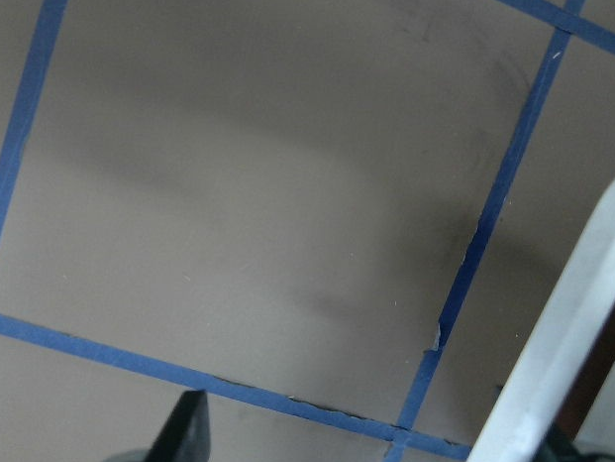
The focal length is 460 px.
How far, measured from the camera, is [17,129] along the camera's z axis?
21.9cm

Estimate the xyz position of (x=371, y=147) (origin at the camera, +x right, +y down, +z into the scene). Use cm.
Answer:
(3.3, -4.3, 23.6)

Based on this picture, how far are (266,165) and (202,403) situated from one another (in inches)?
5.03

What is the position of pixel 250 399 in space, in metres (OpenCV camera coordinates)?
(-0.031, 0.092, 0.252)

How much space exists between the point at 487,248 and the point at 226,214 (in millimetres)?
144

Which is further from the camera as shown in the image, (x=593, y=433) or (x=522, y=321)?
(x=522, y=321)

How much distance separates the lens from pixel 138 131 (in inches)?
8.81

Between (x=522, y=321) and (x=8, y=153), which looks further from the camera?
(x=522, y=321)

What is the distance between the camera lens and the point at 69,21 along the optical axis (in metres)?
0.213

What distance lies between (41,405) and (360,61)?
243mm

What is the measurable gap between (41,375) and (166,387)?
6.4cm

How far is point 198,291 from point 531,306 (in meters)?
0.187

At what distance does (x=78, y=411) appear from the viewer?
9.61 inches

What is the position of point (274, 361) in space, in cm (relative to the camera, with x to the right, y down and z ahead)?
(-1.8, 7.1, 25.1)

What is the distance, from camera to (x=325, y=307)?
0.815 ft

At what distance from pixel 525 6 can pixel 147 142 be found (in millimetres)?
204

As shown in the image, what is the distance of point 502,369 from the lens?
267 mm

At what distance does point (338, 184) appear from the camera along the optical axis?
0.238m

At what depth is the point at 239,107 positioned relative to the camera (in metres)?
0.226

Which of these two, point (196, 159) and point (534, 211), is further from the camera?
point (534, 211)

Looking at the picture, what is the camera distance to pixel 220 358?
24.7cm
